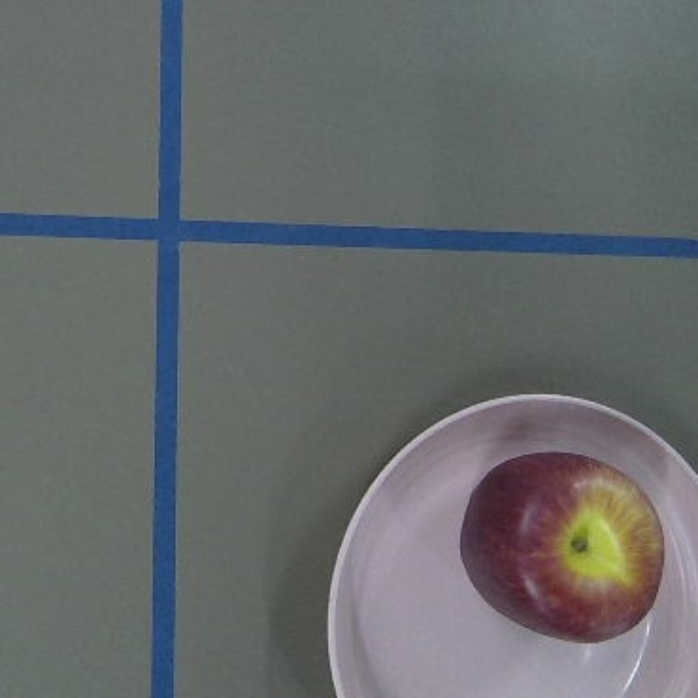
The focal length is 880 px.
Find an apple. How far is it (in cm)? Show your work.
Pixel: (561, 540)
Edge pixels: (541, 633), (585, 457)
Span in the image = sqrt((585 - 541)^2 + (633 - 457)^2) = 181 px
Real span: about 7.4 cm
Depth = focal length * real span / span in the image = 880 * 7.4 / 181 = 36.0 cm
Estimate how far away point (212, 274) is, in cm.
40.6
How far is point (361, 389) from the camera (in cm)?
41.3
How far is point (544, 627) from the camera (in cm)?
35.8
